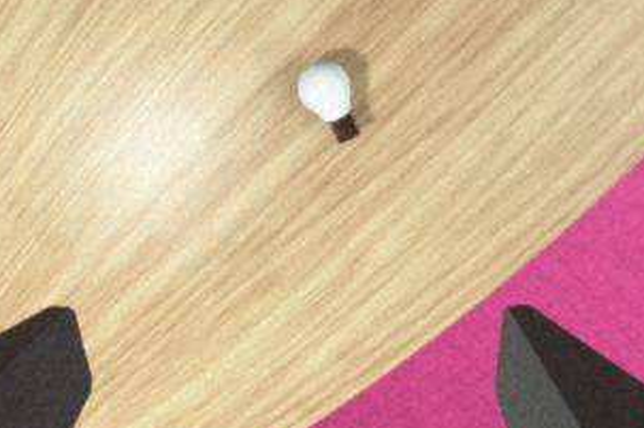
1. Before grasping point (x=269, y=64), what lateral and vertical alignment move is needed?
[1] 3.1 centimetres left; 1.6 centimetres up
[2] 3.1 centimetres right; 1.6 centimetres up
1
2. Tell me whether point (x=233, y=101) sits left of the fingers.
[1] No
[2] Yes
2
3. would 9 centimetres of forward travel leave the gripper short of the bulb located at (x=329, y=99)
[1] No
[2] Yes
2
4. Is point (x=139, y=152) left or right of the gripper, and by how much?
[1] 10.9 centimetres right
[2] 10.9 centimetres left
2
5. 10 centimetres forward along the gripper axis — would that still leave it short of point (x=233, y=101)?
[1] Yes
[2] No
1
